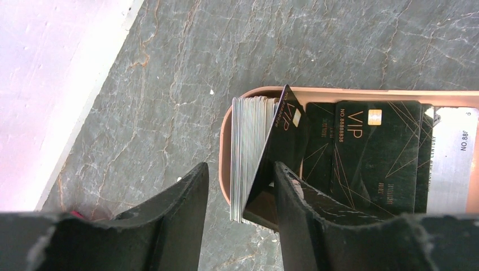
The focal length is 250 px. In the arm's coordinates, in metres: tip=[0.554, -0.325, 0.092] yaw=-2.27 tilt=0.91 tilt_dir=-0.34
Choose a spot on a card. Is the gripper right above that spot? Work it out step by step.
Card: at (378, 125)
Spot straight below the gripper: (244, 165)
Gap right in the image ≈ 0.079 m
Gap up in the image ≈ 0.024 m
Image right, in the arm's axes = (cos(yaw), sin(yaw)) = (cos(-2.27), sin(-2.27)) = (-0.644, -0.765)
Image up, in the arm's axes = (-sin(yaw), cos(yaw)) = (0.765, -0.644)
Move = gap right * image right + gap up * image up = 0.079 * (-0.644, -0.765) + 0.024 * (0.765, -0.644) = (-0.033, -0.076) m
Target = tip + move = (0.554, -0.325) + (-0.033, -0.076) = (0.521, -0.401) m
Distance to move = sqrt((-0.033)^2 + (-0.076)^2) = 0.083 m
Lined up (within 0.02 m)? 0.083 >= 0.02, so no
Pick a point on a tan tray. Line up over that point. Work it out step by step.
Tan tray: at (441, 98)
Spot straight below the gripper: (244, 165)
Gap right in the image ≈ 0.113 m
Gap up in the image ≈ 0.041 m
Image right, in the arm's axes = (cos(yaw), sin(yaw)) = (cos(-2.27), sin(-2.27)) = (-0.644, -0.765)
Image up, in the arm's axes = (-sin(yaw), cos(yaw)) = (0.765, -0.644)
Move = gap right * image right + gap up * image up = 0.113 * (-0.644, -0.765) + 0.041 * (0.765, -0.644) = (-0.041, -0.113) m
Target = tip + move = (0.554, -0.325) + (-0.041, -0.113) = (0.513, -0.438) m
Distance to move = sqrt((-0.041)^2 + (-0.113)^2) = 0.120 m
Lined up before moving (within 0.02 m)? 0.120 >= 0.02, so no
